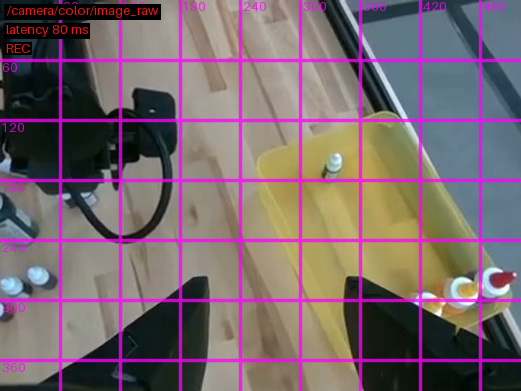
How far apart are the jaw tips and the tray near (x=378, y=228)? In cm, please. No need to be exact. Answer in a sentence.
The fingertips are 43cm from the tray near (x=378, y=228).
